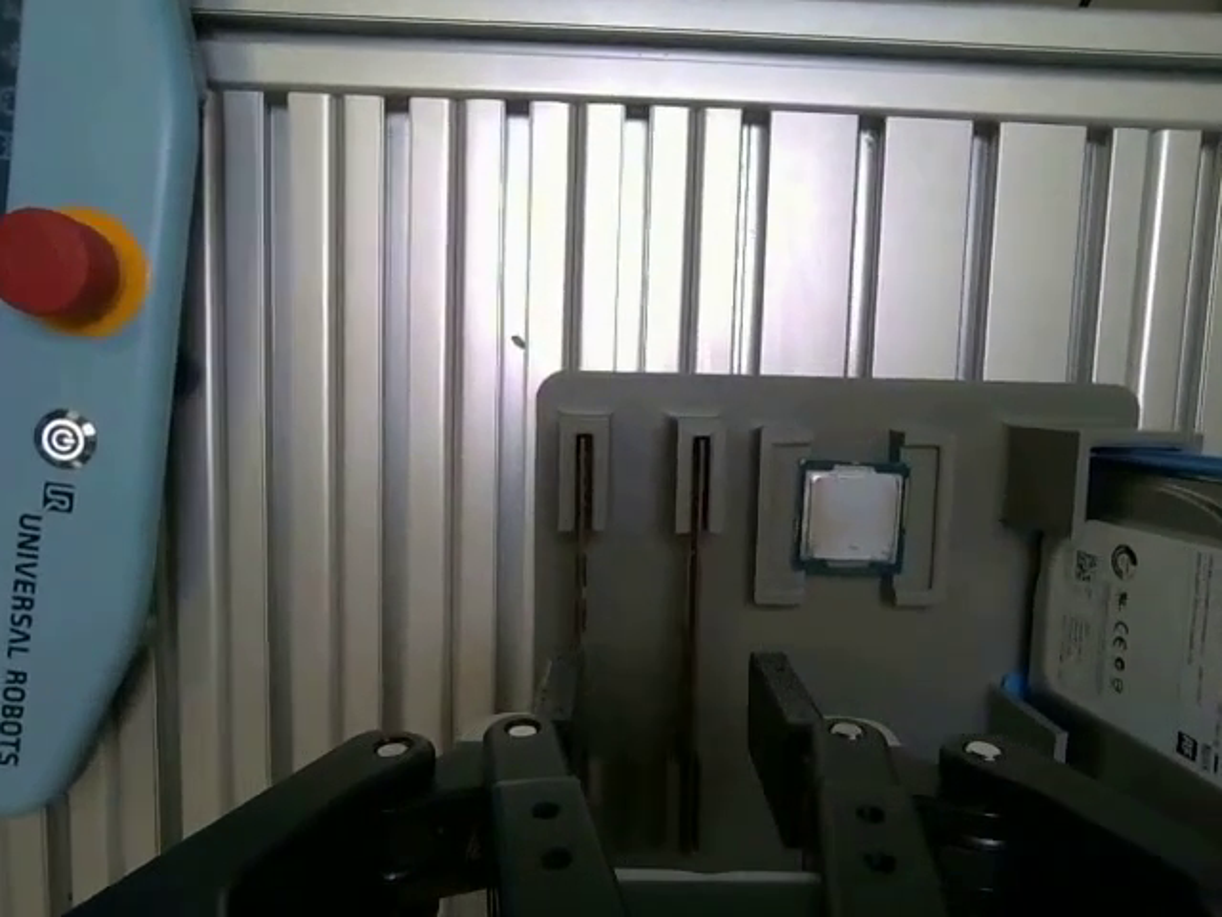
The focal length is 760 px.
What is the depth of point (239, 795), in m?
0.27
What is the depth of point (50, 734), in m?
0.23
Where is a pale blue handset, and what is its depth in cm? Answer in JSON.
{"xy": [96, 224], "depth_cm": 21.5}
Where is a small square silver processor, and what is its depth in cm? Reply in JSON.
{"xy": [850, 501], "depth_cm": 24.4}
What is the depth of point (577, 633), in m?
0.26
